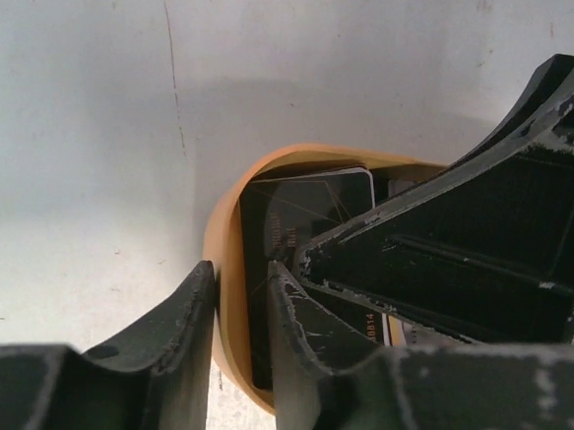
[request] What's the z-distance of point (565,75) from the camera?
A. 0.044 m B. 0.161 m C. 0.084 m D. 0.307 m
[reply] B
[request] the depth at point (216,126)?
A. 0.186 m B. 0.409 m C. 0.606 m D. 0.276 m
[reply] A
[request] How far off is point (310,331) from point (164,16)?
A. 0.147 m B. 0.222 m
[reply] A
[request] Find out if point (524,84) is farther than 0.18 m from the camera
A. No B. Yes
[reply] B
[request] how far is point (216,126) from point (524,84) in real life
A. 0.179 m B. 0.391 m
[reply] A
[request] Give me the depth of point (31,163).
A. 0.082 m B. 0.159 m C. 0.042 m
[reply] B
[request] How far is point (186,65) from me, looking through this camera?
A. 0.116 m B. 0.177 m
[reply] B
